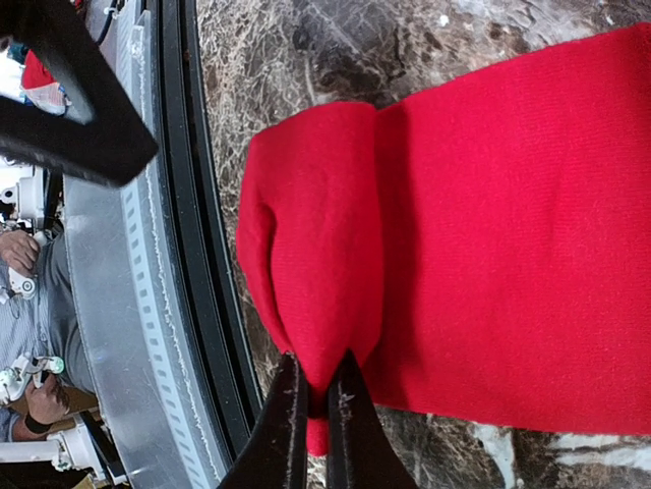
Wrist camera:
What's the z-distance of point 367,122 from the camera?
2.8 inches

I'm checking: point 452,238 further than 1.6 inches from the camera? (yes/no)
yes

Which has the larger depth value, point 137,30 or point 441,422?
point 137,30

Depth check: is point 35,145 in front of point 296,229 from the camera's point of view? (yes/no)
yes

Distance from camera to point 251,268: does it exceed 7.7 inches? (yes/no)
no

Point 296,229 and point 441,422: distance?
2.5 inches

